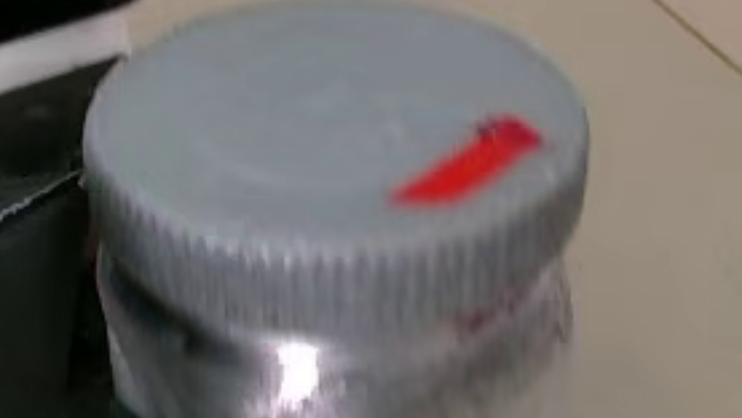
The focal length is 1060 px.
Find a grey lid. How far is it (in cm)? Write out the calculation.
Pixel: (263, 154)
Edge pixels: (87, 164), (585, 164)
Apparent size = 585 - 87 = 498 px
Physical size ≈ 4.3 cm
Distance = focal length * physical size / apparent size = 1060 * 4.3 / 498 = 9.2 cm
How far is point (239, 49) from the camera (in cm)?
10.3
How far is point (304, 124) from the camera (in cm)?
9.2
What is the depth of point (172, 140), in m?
0.093
